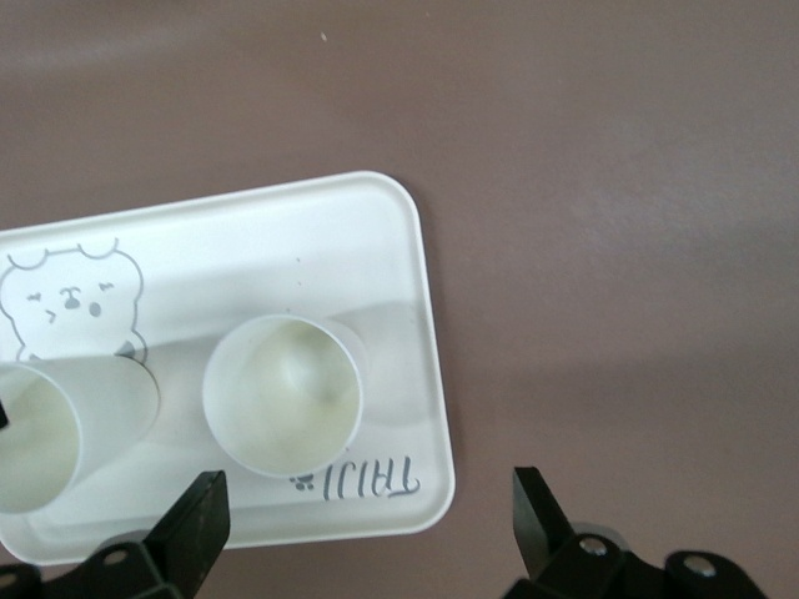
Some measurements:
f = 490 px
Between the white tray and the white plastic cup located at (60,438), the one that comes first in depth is the white plastic cup.
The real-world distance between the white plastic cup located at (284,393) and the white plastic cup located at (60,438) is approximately 12.4 centimetres.
